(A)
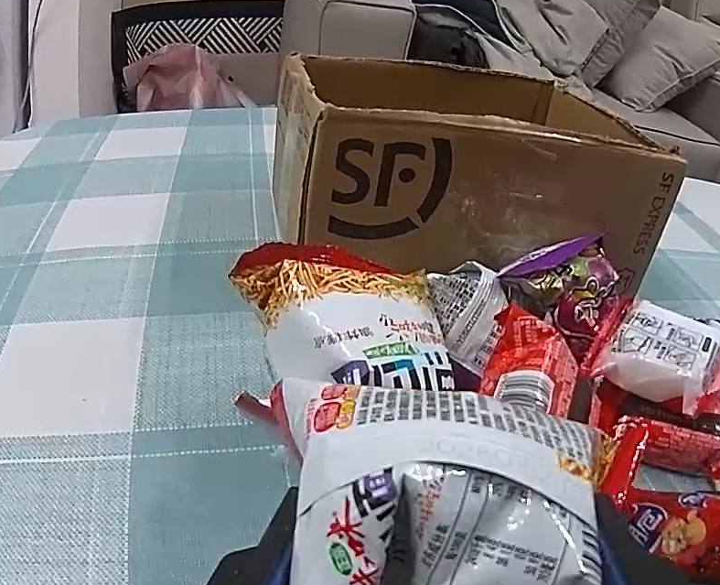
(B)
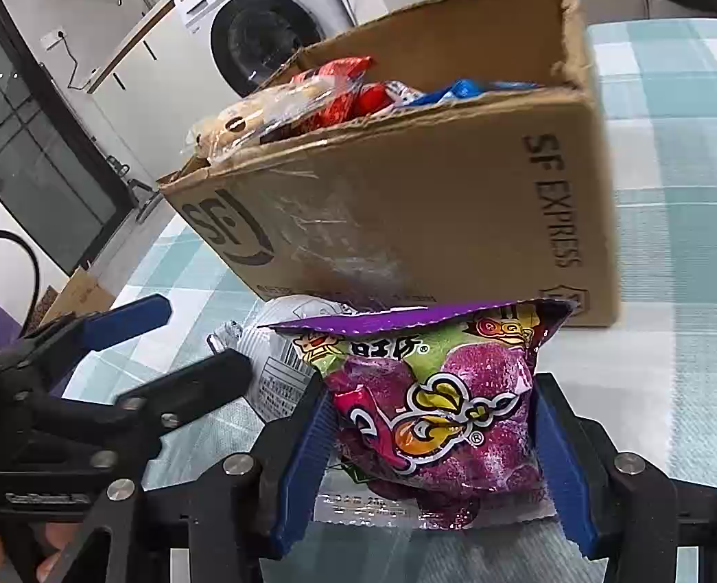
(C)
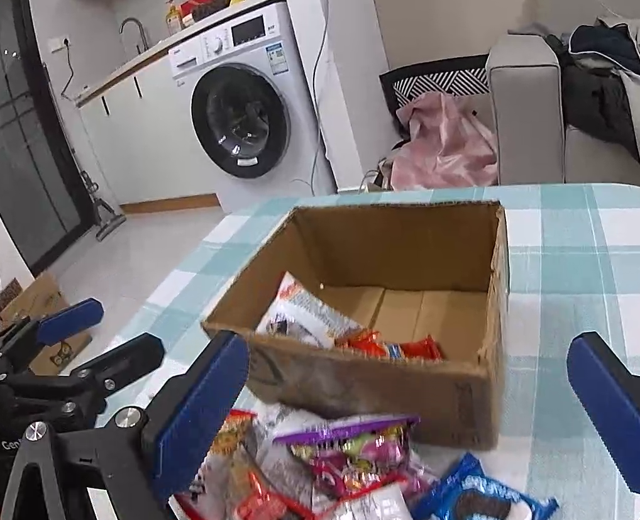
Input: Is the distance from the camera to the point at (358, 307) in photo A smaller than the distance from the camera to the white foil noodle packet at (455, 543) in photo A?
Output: No.
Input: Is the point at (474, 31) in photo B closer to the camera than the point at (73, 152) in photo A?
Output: Yes.
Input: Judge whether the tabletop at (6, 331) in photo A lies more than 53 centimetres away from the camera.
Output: No.
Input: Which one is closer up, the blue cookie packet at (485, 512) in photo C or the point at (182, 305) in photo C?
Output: blue cookie packet at (485, 512) in photo C
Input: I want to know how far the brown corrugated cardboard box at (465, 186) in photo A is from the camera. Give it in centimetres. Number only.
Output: 26.0
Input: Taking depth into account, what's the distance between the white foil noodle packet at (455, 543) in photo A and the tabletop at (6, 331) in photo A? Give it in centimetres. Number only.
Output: 26.9
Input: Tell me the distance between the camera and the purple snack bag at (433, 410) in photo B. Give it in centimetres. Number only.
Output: 10.6
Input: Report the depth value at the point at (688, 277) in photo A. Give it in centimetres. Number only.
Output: 38.7
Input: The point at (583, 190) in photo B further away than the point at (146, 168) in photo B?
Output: No.
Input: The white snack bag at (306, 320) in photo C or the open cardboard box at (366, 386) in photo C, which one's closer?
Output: open cardboard box
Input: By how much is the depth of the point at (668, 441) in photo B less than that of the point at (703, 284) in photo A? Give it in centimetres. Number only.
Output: 27.5
